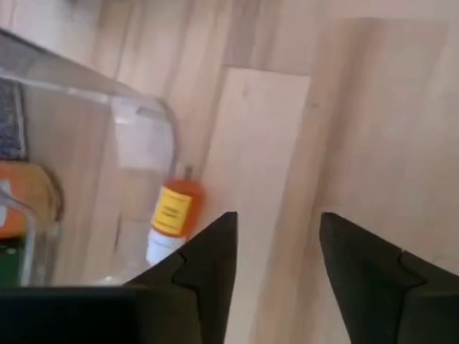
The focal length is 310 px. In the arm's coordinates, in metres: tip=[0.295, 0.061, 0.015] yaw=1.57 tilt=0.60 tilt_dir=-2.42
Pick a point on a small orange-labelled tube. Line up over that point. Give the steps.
Small orange-labelled tube: at (171, 214)
Spot straight below the gripper: (301, 224)
Gap right in the picture ~ -0.052 m
Gap up in the picture ~ 0.004 m
Picture right, in the arm's axes = (cos(yaw), sin(yaw)) = (cos(1.57), sin(1.57)) = (0.001, 1.000)
Picture up, in the arm's axes = (-sin(yaw), cos(yaw)) = (-1.000, 0.001)
Move = gap right * picture right + gap up * picture up = -0.052 * (0.001, 1.000) + 0.004 * (-1.000, 0.001) = (-0.004, -0.052) m
New position = tip + move = (0.295, 0.061) + (-0.004, -0.052) = (0.291, 0.009) m
Length of the move = sqrt((-0.004)**2 + (-0.052)**2) = 0.052 m
Lined up before the move (within 0.02 m)? 0.052 >= 0.02, so no
